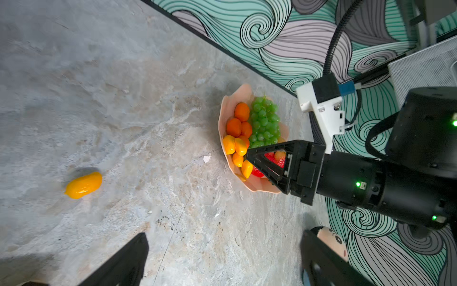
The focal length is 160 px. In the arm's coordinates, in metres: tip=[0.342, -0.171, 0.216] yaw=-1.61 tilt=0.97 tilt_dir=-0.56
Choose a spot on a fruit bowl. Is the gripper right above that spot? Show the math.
Fruit bowl: pixel (260, 182)
Going straight down, the gripper lands at: (145, 220)
Gap right in the image: about 0.237 m
Gap up in the image: about 0.069 m
Image right, in the arm's axes = (cos(yaw), sin(yaw)) = (cos(-1.61), sin(-1.61)) = (-0.039, -0.999)
Image up, in the arm's axes = (-sin(yaw), cos(yaw)) = (0.999, -0.039)
Move = gap right * image right + gap up * image up = 0.237 * (-0.039, -0.999) + 0.069 * (0.999, -0.039) = (0.060, -0.239) m
Target = tip + move = (0.342, -0.171) + (0.060, -0.239) = (0.402, -0.410) m
Length of the move = sqrt(0.060^2 + (-0.239)^2) = 0.246 m
Lined up (within 0.02 m)? 0.246 >= 0.02, so no
